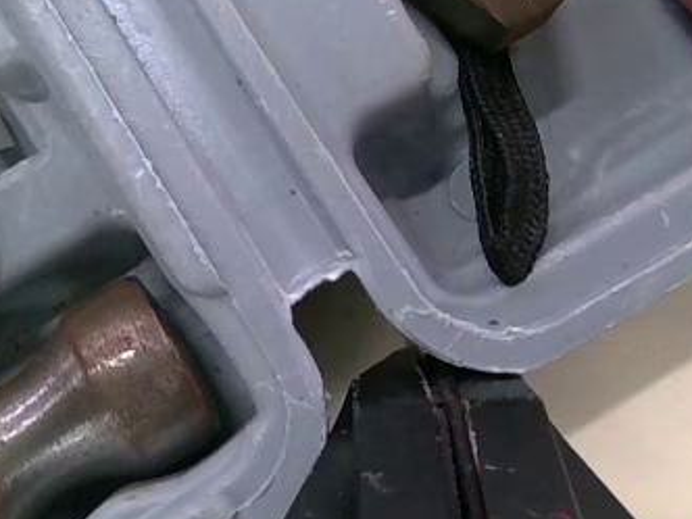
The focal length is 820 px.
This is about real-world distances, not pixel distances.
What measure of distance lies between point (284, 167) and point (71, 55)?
0.082ft

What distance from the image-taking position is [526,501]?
6.6cm

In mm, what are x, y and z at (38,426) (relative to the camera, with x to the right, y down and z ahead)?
(-32, 17, 83)

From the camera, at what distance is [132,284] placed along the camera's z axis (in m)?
0.087

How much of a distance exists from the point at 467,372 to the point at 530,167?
0.084ft

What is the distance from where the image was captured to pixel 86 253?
9.0 centimetres

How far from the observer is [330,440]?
79 millimetres

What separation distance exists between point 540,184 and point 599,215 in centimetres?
1.2

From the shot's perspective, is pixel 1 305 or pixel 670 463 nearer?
pixel 1 305

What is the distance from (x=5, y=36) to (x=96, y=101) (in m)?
0.013

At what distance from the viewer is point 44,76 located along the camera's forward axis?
0.288 feet

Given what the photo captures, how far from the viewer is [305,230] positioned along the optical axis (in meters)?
0.087

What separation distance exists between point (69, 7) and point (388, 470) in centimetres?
5.8

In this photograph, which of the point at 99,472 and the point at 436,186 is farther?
the point at 436,186

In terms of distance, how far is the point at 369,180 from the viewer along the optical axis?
0.342 feet

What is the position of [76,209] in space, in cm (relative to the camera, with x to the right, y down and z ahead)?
(-2.9, -0.5, 8.8)

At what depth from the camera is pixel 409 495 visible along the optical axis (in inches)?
2.59

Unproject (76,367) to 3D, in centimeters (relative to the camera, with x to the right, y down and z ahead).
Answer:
(-2.8, 1.1, 8.3)

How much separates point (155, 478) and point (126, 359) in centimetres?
1.4

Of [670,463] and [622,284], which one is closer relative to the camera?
[622,284]

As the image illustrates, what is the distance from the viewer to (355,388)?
82mm
